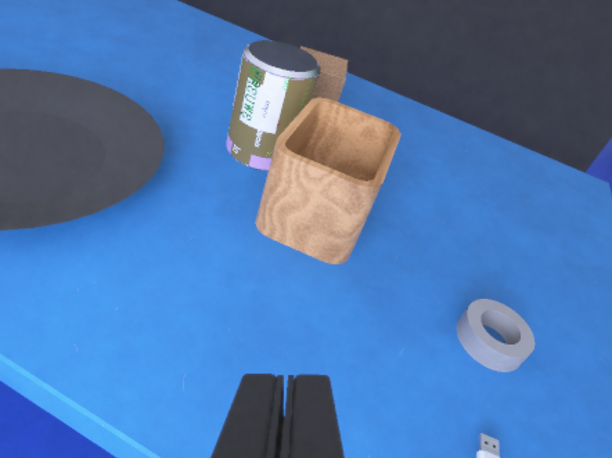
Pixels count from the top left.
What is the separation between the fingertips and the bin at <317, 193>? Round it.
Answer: 0.27 meters
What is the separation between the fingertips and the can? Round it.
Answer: 0.36 meters
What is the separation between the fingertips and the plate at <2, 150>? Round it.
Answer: 0.40 meters
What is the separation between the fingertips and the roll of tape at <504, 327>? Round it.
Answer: 0.34 meters
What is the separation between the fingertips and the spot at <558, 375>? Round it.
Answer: 0.35 meters
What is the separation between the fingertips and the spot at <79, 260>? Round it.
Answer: 0.29 meters
